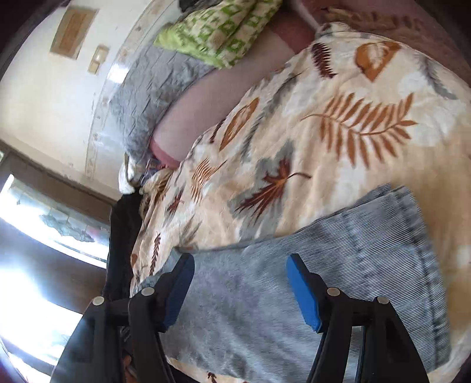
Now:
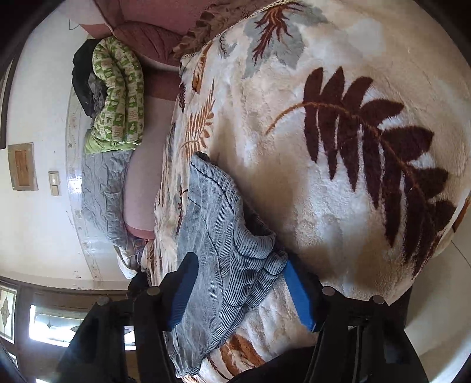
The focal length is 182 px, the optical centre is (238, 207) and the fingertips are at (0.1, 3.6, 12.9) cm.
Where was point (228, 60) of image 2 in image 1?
[443, 102]
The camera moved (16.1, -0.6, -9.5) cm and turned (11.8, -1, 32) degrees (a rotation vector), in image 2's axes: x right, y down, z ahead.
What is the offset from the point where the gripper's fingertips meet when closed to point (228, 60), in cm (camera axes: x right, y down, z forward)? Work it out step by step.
Match in image 1: (443, 102)
Lens distortion: too large to triangulate
Depth ~ 19.8 cm
Right of the camera ~ -1.5 cm
Down from the camera ~ -21.3 cm
From the fingertips = (right, down, depth) - fingertips = (-1.5, -21.3, 19.8) - (0.1, 3.6, 12.9) = (-1.6, -24.9, 6.9) cm
If I closed now, would that point be between the fingertips? no
